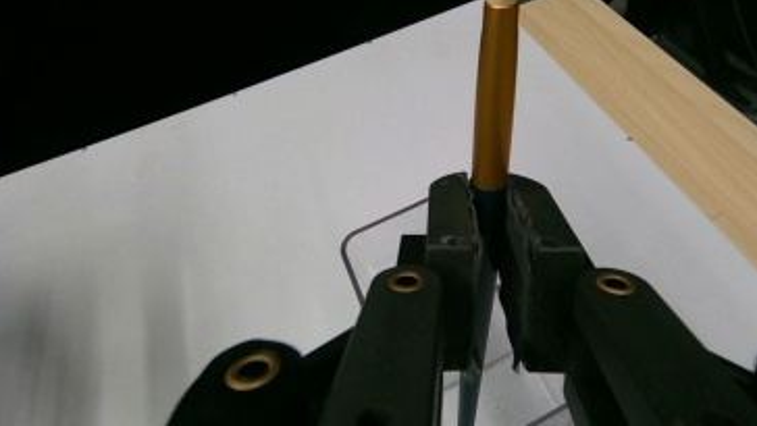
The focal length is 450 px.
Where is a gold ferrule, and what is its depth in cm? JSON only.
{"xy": [498, 52], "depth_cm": 8.2}
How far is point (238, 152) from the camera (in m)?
0.342
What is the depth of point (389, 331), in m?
0.059
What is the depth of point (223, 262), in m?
0.290
